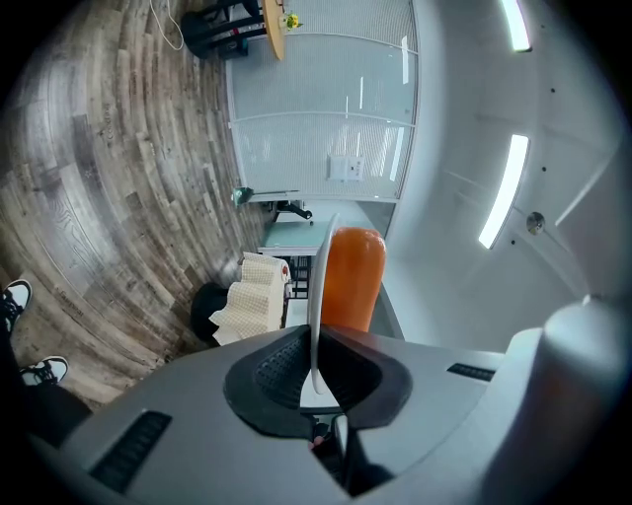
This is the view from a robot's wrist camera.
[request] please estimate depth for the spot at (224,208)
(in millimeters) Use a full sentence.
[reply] The spot at (224,208) appears at a camera distance of 1397mm.
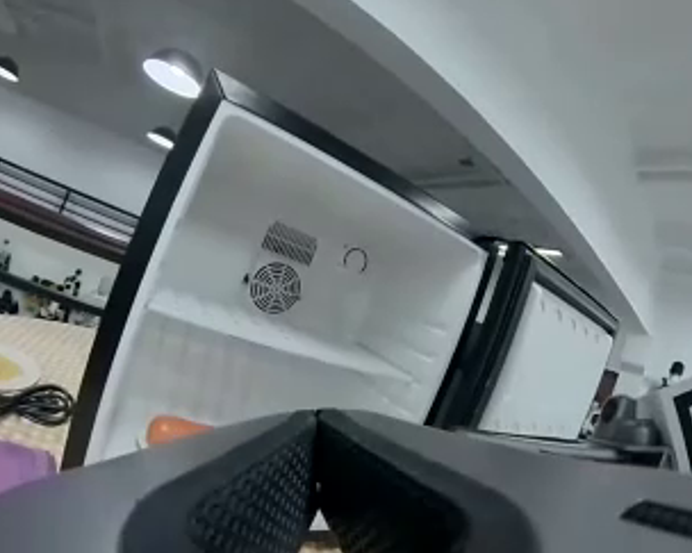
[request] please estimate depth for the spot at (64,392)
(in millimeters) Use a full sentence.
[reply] The spot at (64,392) appears at a camera distance of 390mm.
